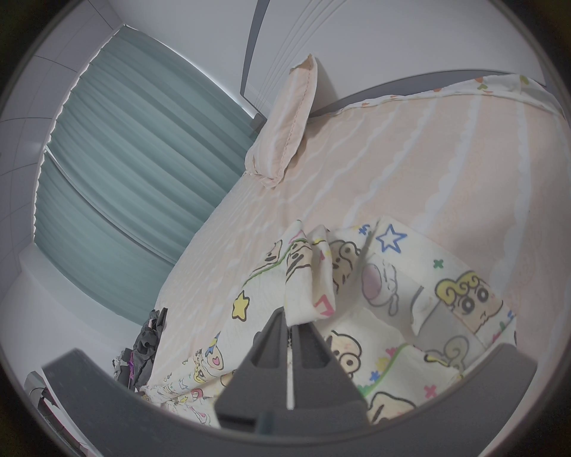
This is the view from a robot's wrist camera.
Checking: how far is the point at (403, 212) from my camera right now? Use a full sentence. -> From the viewpoint of this photo, the point at (403, 212) is 125mm away.
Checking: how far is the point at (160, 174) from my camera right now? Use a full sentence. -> From the viewpoint of this photo, the point at (160, 174) is 1181mm away.
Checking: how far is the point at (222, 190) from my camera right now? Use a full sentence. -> From the viewpoint of this photo, the point at (222, 190) is 1463mm away.
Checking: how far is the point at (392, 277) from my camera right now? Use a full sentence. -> From the viewpoint of this photo, the point at (392, 277) is 99mm away.
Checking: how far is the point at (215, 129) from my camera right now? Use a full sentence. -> From the viewpoint of this photo, the point at (215, 129) is 1234mm away.
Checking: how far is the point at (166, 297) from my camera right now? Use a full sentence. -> From the viewpoint of this photo, the point at (166, 297) is 808mm away.
